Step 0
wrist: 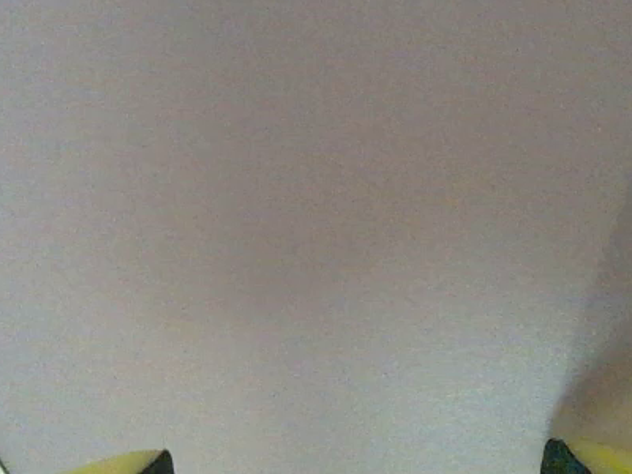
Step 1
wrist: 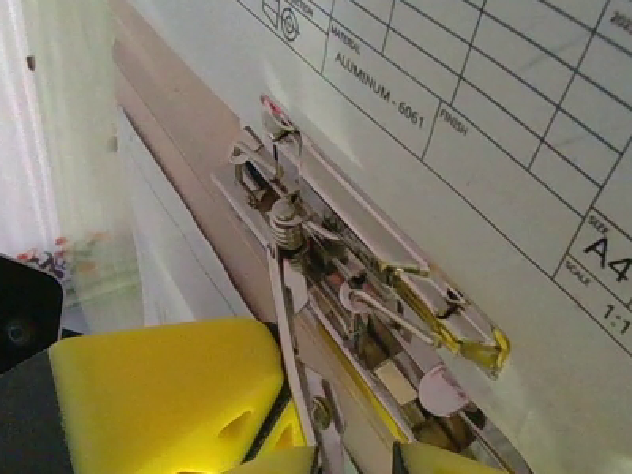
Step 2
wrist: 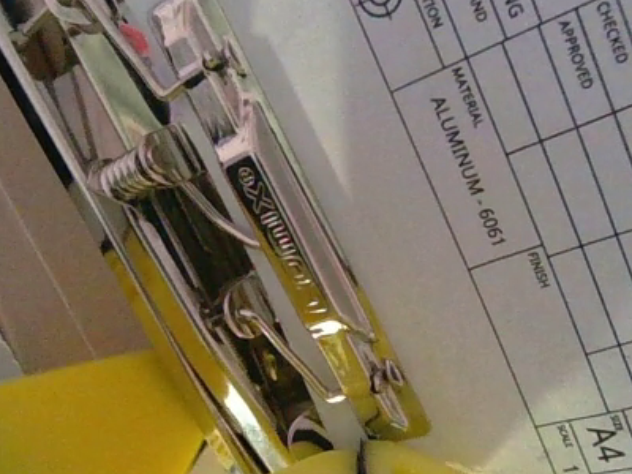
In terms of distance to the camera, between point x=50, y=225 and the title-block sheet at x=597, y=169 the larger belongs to point x=50, y=225.
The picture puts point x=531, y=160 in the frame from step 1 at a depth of 73 millimetres.
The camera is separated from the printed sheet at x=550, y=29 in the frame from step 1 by 63 millimetres.
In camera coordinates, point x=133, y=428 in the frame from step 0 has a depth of 146 millimetres.
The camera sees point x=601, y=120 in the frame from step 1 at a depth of 62 millimetres.
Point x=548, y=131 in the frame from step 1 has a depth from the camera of 69 millimetres.
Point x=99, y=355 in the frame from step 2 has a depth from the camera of 103 millimetres.
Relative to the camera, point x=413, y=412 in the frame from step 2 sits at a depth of 85 millimetres.
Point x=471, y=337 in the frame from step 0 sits 91 millimetres from the camera.
